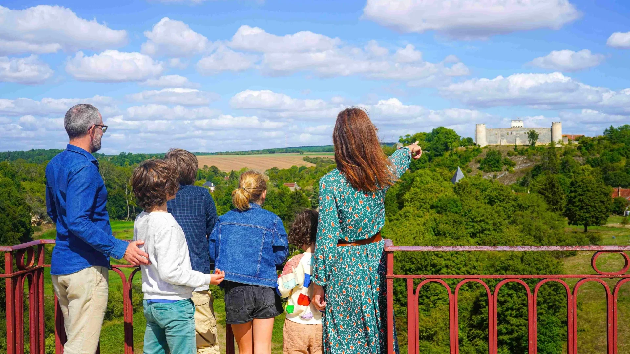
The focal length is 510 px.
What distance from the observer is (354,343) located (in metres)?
3.29

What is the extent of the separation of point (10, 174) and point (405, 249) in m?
80.6

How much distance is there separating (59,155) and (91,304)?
94cm

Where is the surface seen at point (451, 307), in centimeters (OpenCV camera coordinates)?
(96, 92, 356)

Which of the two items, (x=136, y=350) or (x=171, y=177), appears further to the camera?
(x=136, y=350)

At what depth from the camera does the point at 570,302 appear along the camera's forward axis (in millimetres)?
3527

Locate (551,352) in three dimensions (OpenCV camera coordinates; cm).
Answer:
(1436, 1063, 3080)

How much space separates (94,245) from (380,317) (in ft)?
6.02

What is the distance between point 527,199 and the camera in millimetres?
55188

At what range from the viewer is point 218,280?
11.0 feet

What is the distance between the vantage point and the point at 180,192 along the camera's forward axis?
3629 millimetres

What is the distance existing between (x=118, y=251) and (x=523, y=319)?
31.1 m

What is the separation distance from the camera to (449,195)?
2261 inches

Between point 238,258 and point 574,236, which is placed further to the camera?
point 574,236

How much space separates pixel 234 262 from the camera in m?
3.54

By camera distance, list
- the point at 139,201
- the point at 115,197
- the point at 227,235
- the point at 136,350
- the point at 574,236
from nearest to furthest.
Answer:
the point at 139,201
the point at 227,235
the point at 136,350
the point at 574,236
the point at 115,197

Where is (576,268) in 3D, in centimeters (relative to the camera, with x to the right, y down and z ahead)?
(2282, 799, 4441)

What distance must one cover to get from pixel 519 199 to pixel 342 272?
55.6 metres

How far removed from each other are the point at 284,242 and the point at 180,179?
0.88 m

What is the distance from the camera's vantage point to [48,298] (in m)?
35.8

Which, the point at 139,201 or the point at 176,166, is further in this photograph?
the point at 176,166

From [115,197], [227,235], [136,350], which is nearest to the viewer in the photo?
[227,235]

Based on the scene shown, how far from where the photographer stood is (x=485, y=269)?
122 feet
